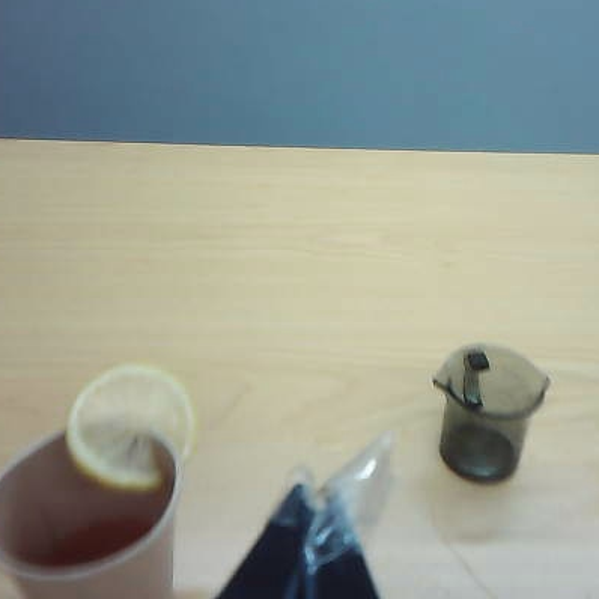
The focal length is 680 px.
Someone facing the camera is told to glance toward the paper cup. With 12 o'clock straight ahead, should they glance nearer 9 o'clock or 3 o'clock?

3 o'clock

Sorting the image centre and the paper cup by x descending, which comes first, the centre or the object?

the centre

